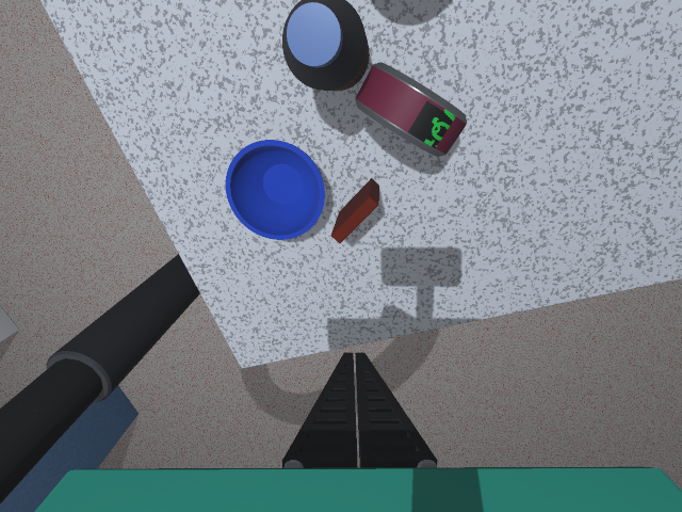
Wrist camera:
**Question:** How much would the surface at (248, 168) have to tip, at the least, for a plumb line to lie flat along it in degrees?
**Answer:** 37 deg

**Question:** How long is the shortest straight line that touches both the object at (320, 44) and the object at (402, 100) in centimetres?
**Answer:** 0.4 cm

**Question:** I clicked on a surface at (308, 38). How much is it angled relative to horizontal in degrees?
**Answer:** 0 deg

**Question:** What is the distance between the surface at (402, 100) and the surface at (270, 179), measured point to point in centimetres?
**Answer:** 16.0 cm

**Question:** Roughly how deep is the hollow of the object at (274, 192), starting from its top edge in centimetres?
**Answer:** 3.1 cm

